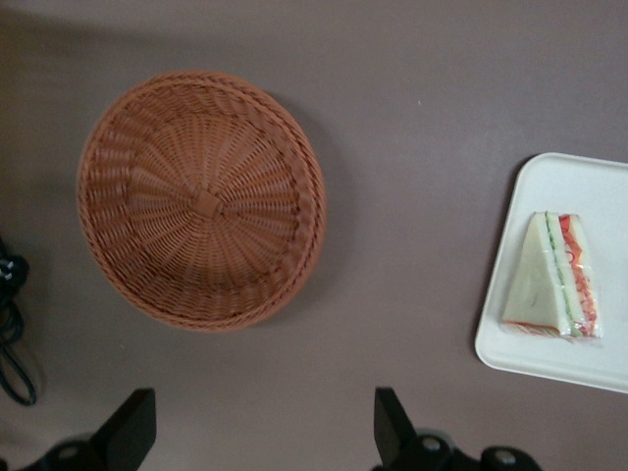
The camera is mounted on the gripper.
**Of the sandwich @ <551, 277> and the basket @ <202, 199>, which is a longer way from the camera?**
Between the sandwich @ <551, 277> and the basket @ <202, 199>, the object deeper in the scene is the basket.

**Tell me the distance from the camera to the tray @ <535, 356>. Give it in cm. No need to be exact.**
In this image, the depth of the tray @ <535, 356> is roughly 47 cm.

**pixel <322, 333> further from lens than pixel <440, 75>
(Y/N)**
Y

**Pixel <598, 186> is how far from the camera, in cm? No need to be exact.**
Seen from the camera, pixel <598, 186> lies at a depth of 43 cm.

